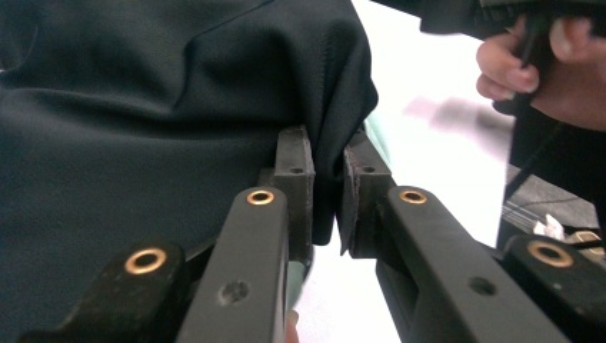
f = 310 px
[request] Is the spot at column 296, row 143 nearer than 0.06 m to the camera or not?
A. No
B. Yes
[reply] A
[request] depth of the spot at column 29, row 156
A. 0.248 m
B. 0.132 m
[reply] B
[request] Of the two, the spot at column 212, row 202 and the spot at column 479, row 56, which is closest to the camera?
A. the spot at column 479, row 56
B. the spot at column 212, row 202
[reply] B
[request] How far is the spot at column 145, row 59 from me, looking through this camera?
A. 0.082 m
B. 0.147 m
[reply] B
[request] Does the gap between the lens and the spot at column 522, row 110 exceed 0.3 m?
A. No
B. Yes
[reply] A
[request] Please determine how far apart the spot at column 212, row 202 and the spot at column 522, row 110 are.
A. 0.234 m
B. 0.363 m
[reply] A
